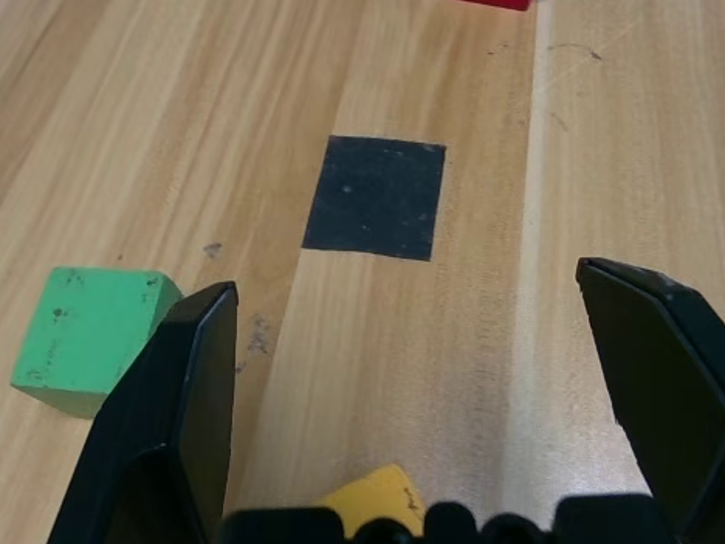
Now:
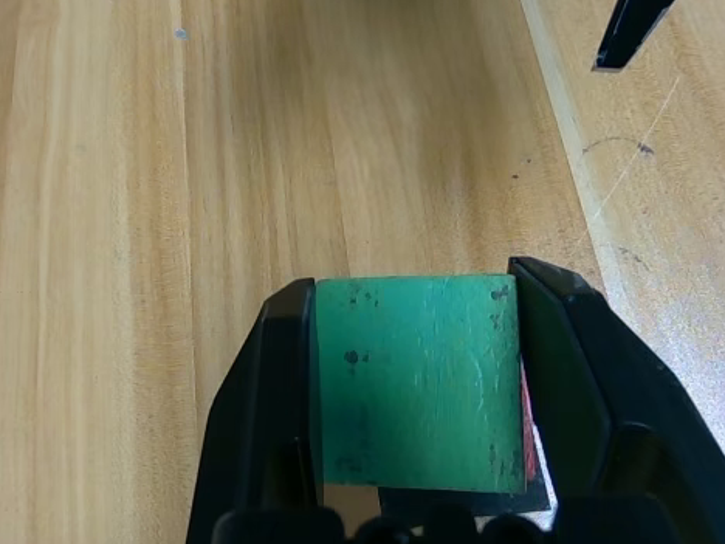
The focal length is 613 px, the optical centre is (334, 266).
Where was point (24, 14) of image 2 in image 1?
out of view
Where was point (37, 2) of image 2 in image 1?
out of view
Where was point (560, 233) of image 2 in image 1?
[509, 94]
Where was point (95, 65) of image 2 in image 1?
out of view
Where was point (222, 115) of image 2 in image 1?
out of view
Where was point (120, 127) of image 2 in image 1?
out of view
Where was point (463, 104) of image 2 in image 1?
[471, 2]
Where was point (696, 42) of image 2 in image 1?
out of view
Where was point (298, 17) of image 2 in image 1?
out of view
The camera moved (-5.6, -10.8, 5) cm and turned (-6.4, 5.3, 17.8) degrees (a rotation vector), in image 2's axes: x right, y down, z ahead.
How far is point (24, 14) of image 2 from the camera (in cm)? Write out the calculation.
In image 1: out of view, so can't triangulate
Depth ≈ 27.6 cm
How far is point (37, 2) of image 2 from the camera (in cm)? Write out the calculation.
In image 1: out of view, so can't triangulate
Depth ≈ 27.7 cm
